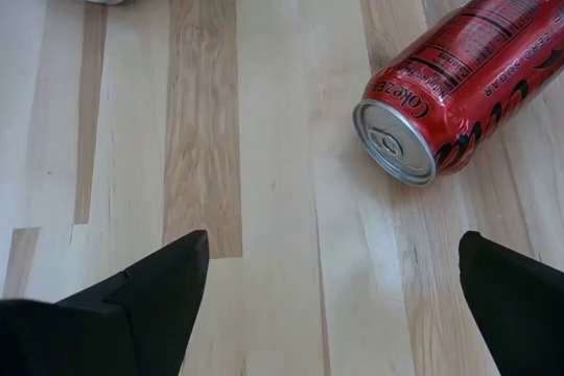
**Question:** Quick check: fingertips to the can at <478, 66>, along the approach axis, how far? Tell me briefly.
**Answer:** The along-axis distance from the fingertips to the can at <478, 66> works out to 6.3 cm.

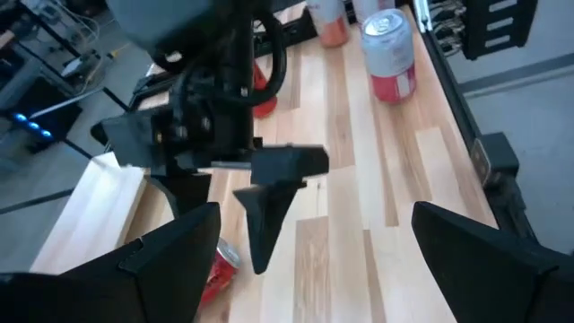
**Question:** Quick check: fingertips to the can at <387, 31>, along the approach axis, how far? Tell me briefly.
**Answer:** The along-axis distance from the fingertips to the can at <387, 31> works out to 31.2 cm.

